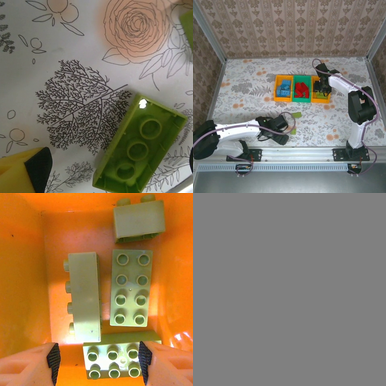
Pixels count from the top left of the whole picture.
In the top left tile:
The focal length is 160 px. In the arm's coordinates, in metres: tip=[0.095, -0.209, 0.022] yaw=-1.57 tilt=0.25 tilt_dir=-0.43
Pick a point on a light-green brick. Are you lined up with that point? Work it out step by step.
Light-green brick: pixel (140, 149)
Where the gripper would land: (119, 150)
Gap right in the image ≈ 0.013 m
Gap up in the image ≈ 0.001 m
Image right, in the arm's axes = (cos(yaw), sin(yaw)) = (cos(-1.57), sin(-1.57)) = (0.001, -1.000)
Image up, in the arm's axes = (-sin(yaw), cos(yaw)) = (1.000, 0.001)
Move = gap right * image right + gap up * image up = 0.013 * (0.001, -1.000) + 0.001 * (1.000, 0.001) = (0.001, -0.013) m
New position = tip + move = (0.095, -0.209) + (0.001, -0.013) = (0.096, -0.222) m
Distance to move = sqrt(0.001^2 + (-0.013)^2) = 0.013 m
Lined up (within 0.02 m)? 0.013 < 0.02, so yes
